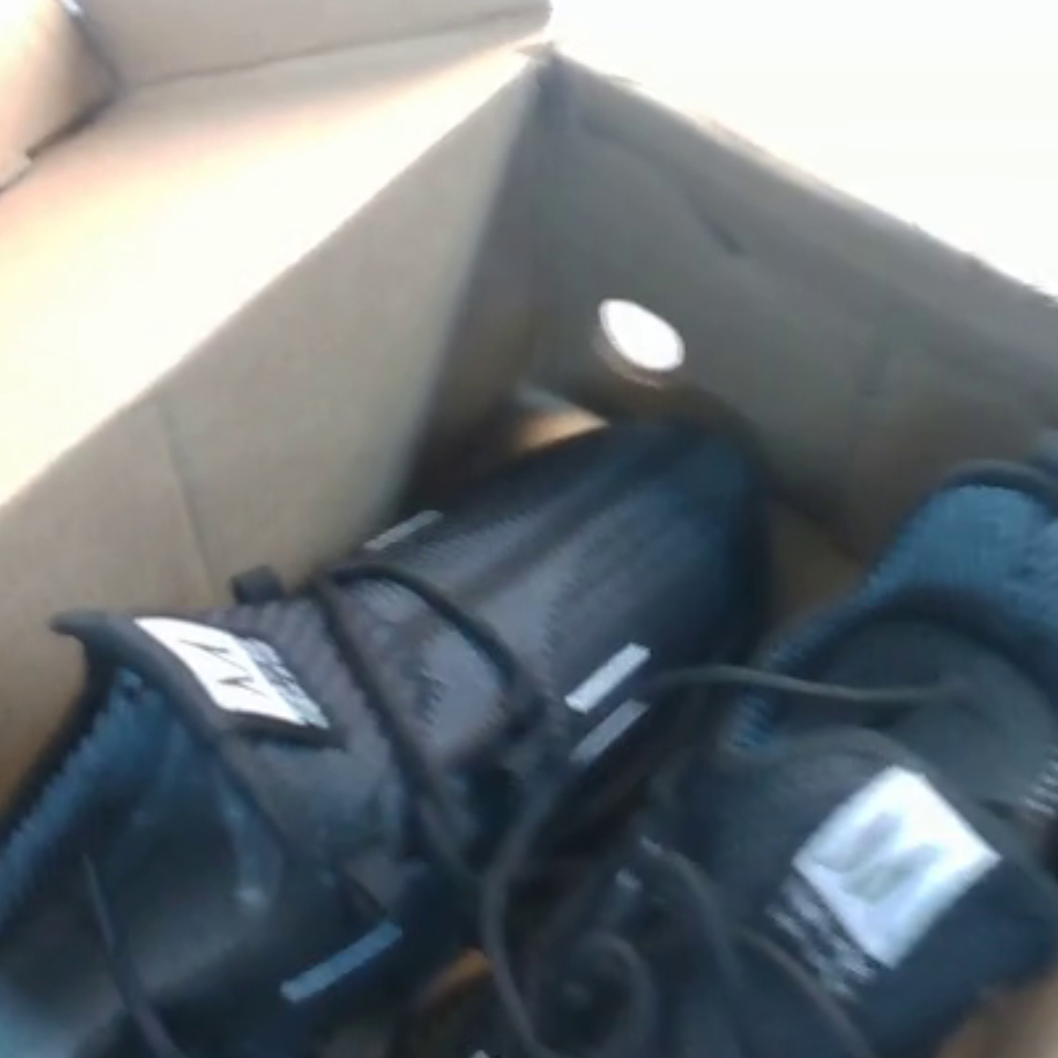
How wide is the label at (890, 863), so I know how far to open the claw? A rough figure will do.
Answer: 27 mm
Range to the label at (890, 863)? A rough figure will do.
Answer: 293 mm
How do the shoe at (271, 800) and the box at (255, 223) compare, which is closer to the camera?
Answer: the shoe
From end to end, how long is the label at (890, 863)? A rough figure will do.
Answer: 38 mm
